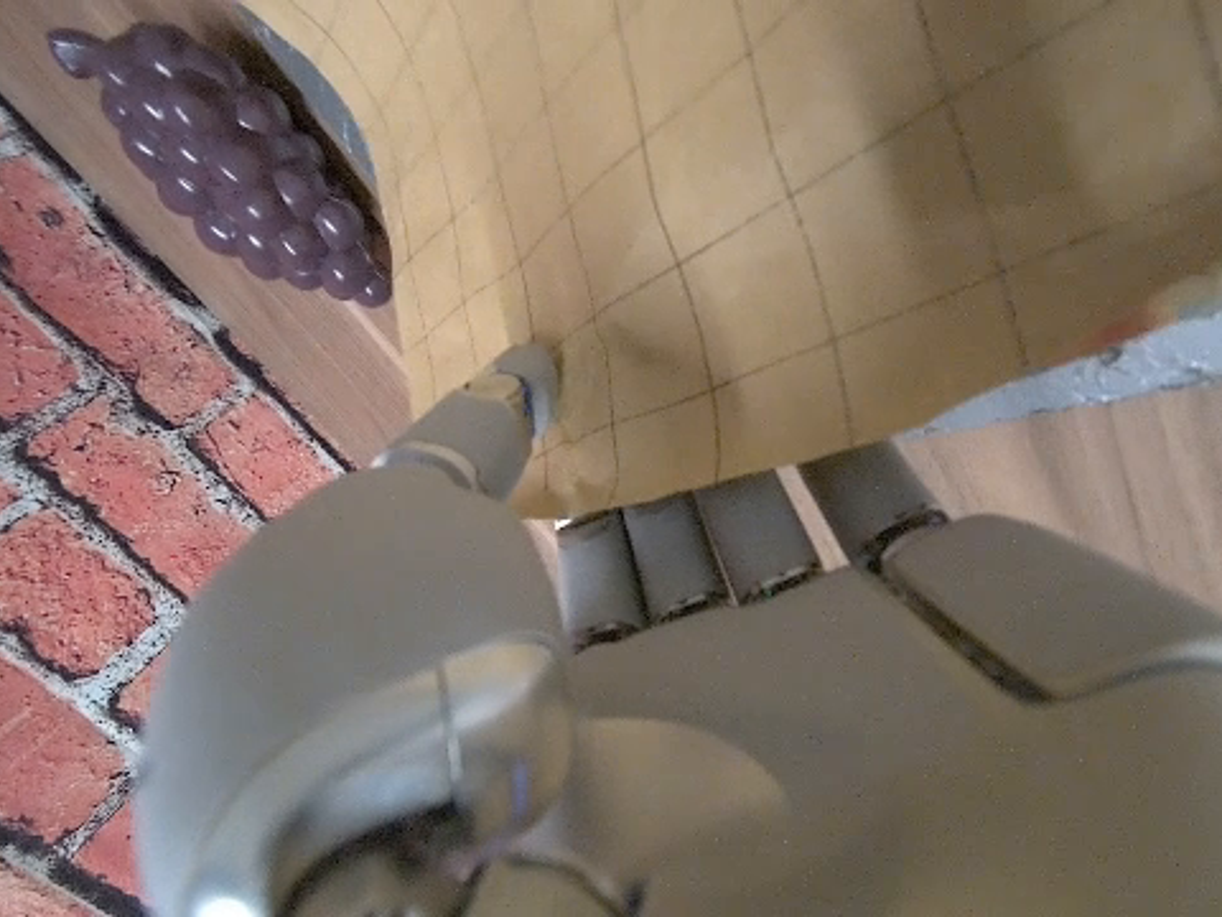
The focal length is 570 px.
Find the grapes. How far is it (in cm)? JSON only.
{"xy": [240, 166], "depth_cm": 21.1}
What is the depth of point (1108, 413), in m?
0.158
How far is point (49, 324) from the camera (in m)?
0.365
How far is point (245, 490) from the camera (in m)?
0.421
